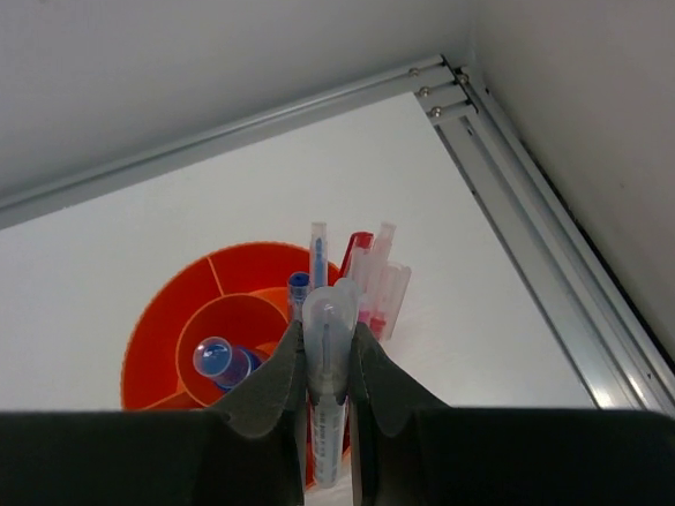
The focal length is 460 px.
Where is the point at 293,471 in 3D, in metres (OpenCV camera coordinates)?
(-0.008, 0.038, 0.078)

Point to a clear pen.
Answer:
[325, 445]

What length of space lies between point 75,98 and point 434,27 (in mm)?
358

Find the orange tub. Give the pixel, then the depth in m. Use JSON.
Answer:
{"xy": [156, 341], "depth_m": 0.279}

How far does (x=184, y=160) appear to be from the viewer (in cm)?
45.6

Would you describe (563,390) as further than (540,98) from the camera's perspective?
No

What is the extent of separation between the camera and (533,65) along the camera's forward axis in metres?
0.42

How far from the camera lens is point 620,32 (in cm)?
31.3

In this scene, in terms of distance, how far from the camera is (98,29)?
14.63 inches

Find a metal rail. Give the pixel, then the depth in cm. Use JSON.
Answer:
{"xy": [248, 127], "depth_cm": 47.1}

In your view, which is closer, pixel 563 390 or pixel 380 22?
pixel 563 390

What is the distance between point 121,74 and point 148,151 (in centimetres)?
8.5

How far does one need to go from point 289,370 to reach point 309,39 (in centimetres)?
41.3

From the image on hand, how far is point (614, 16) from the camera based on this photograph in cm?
31.2

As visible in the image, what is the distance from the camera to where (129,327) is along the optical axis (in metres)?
0.37

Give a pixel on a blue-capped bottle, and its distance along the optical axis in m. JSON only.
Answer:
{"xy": [215, 360], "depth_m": 0.189}

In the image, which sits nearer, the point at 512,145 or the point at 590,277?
the point at 590,277

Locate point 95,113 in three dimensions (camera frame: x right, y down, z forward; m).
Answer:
(-0.231, -0.133, 0.430)

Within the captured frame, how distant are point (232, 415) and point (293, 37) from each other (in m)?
0.43

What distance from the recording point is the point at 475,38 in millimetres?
494

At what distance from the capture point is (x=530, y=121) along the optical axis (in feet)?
1.47
